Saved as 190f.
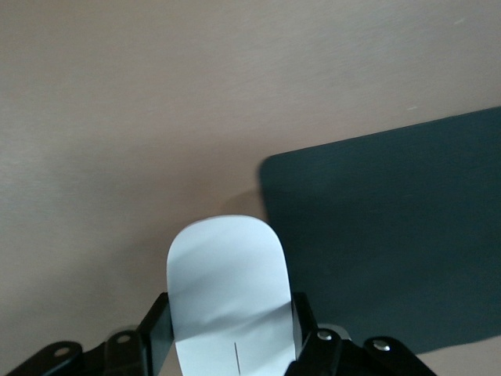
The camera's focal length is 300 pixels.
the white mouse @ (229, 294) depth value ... 15 cm
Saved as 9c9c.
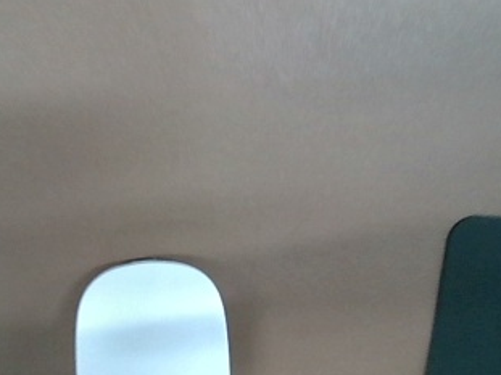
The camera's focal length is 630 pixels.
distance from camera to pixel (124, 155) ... 23 cm
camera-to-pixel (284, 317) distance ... 26 cm
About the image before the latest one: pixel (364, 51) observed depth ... 17 cm
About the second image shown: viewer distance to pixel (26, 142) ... 22 cm
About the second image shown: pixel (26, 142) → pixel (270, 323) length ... 12 cm
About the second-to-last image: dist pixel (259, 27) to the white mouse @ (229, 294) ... 14 cm
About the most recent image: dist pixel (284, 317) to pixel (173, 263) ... 5 cm
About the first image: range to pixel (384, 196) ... 19 cm
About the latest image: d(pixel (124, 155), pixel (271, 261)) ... 7 cm
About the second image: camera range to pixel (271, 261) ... 25 cm
